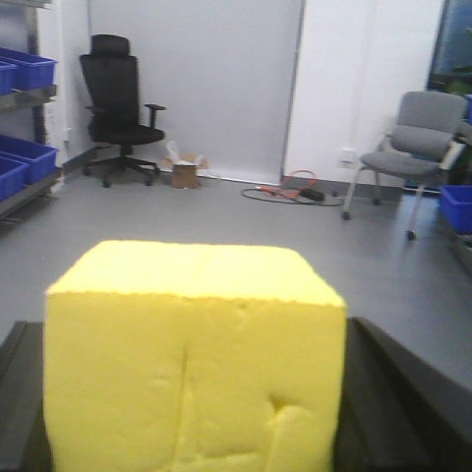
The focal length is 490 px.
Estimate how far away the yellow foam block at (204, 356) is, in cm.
8.2
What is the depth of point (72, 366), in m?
0.081
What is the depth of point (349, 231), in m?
2.923
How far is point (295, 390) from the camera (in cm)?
8.3
